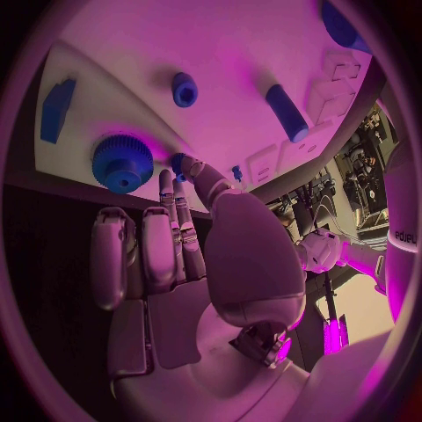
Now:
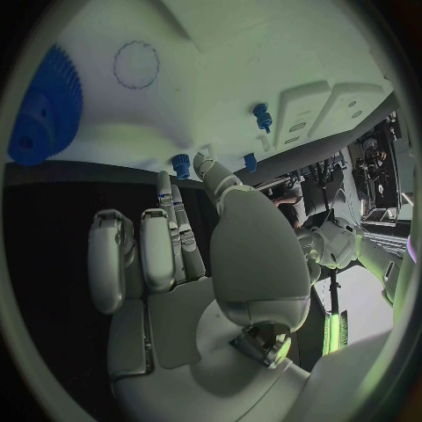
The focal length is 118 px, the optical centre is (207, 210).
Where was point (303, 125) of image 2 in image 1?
[268, 168]
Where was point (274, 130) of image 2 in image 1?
[248, 175]
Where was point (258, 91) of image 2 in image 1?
[232, 161]
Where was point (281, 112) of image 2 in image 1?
[248, 166]
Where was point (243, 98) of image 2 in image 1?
[224, 166]
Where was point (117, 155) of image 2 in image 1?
[152, 195]
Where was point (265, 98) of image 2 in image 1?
[237, 162]
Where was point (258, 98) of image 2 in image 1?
[232, 164]
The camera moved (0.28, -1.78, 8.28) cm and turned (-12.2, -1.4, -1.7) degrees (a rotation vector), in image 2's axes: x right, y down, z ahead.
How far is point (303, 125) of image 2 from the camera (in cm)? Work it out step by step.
Same point in image 1: (268, 168)
Lens distortion: too large to triangulate
Depth ≈ 10.9 cm
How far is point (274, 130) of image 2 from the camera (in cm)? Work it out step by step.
Same point in image 1: (248, 175)
Lens distortion: too large to triangulate
Depth ≈ 12.8 cm
